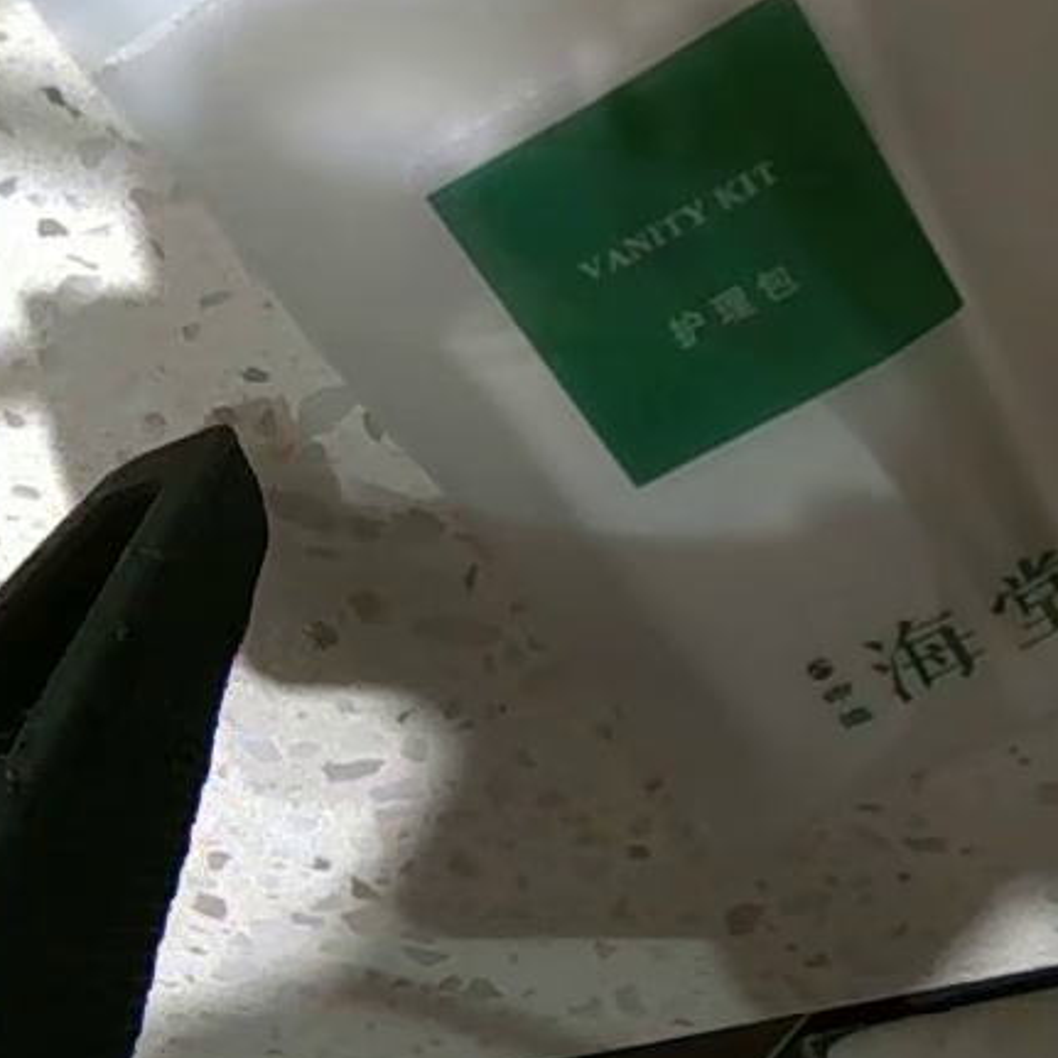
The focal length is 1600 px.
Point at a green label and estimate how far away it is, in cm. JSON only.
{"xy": [698, 246], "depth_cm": 12.0}
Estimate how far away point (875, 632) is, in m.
0.143
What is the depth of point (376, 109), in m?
0.113
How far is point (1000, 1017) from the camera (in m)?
0.317
